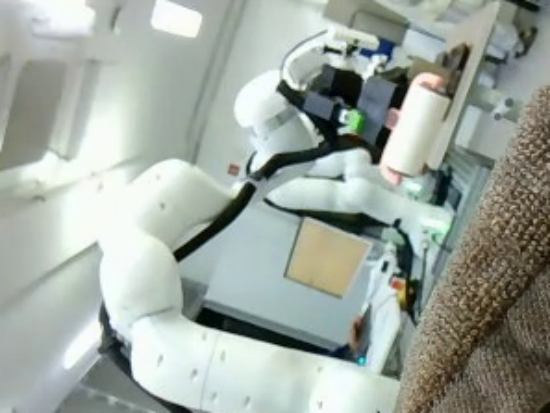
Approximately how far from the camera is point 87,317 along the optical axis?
173.09 inches

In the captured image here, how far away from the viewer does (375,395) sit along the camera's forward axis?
818mm

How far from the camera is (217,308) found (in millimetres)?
5647

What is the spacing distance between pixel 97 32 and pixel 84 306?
1.83 meters

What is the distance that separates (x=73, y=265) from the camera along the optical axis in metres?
3.94

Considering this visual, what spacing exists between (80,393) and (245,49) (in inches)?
114.55

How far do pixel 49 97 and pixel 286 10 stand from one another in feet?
9.02

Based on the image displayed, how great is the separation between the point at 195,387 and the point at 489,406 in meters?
0.78

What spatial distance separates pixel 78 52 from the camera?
317.8 centimetres

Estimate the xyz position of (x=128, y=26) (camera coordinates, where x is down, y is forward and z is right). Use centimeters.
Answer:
(-98.5, 360.4, -82.1)

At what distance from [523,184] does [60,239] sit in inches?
148.24

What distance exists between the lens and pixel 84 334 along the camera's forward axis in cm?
437.8

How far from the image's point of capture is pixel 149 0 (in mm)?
3708

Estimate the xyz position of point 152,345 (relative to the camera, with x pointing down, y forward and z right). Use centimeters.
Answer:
(17.8, 86.6, -16.3)

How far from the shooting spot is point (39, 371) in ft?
12.67

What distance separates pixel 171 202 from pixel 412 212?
4.761 ft

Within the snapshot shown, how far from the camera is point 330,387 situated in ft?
2.74

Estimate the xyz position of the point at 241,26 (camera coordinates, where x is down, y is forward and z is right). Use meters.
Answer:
(-1.448, 5.368, -0.295)
